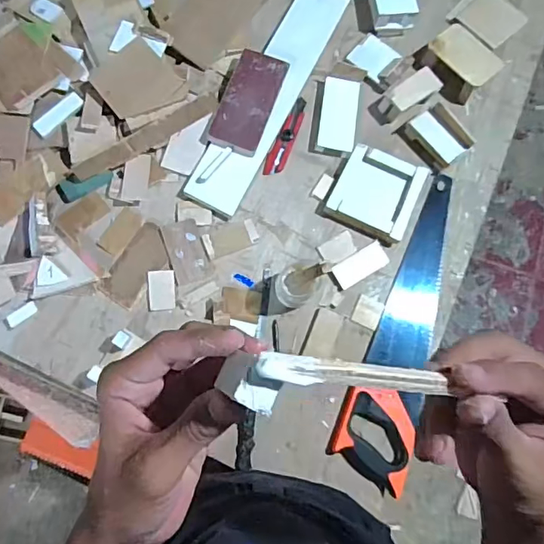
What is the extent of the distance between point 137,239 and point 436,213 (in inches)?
20.61

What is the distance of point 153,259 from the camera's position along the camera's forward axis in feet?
2.632

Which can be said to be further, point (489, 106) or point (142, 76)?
point (489, 106)

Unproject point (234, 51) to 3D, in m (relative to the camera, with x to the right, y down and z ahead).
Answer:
(-0.071, -0.415, 0.881)

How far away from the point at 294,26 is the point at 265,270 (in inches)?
18.65

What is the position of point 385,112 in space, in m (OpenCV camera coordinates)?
(0.209, -0.294, 0.885)

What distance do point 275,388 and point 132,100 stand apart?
71.5 centimetres

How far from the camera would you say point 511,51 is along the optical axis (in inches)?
36.80

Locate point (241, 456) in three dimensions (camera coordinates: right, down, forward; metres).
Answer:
(-0.048, 0.279, 0.758)

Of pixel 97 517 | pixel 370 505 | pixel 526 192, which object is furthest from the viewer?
pixel 526 192

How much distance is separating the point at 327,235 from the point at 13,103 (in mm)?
590

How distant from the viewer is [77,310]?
77.7 centimetres

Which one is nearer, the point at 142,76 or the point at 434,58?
the point at 142,76

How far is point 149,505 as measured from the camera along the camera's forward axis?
254 millimetres

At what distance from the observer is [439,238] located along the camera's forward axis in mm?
854

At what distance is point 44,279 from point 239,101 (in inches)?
17.58

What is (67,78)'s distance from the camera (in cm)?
82.3

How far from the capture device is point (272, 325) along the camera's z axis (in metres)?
0.803

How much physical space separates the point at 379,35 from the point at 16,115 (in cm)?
69.9

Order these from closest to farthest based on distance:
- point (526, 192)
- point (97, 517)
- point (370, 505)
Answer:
point (97, 517) < point (370, 505) < point (526, 192)

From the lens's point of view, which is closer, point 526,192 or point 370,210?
point 370,210

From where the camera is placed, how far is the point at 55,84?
0.818m

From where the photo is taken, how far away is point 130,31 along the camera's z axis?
807 millimetres
